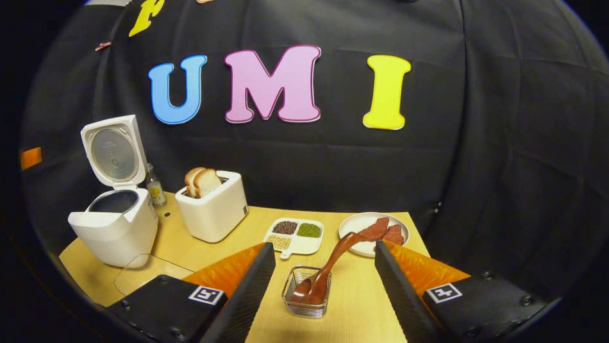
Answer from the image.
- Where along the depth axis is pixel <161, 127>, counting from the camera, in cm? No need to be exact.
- Its depth is about 73 cm.
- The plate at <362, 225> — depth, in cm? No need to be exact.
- That's 57 cm.
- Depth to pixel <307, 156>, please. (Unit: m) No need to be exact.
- It's roughly 0.73 m from the lens.
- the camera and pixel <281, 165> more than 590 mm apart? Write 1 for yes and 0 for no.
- 1
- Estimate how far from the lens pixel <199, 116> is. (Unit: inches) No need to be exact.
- The camera is 28 in from pixel <199, 116>.
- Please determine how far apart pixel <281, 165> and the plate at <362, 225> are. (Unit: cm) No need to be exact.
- Best guess: 38 cm.
